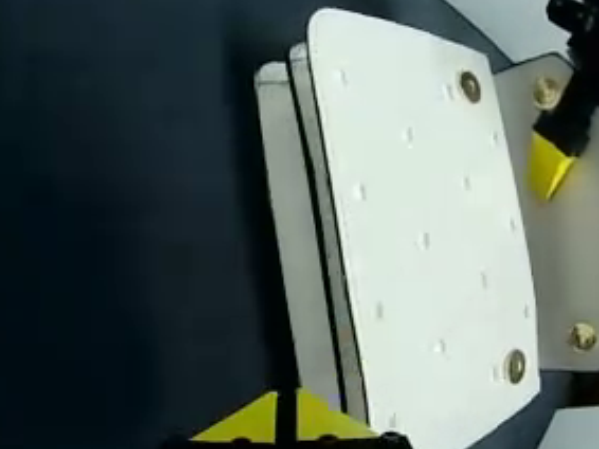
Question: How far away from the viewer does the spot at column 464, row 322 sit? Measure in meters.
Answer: 0.185 m

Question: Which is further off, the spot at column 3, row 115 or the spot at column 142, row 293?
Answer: The spot at column 142, row 293

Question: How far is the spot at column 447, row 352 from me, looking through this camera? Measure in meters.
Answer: 0.176 m

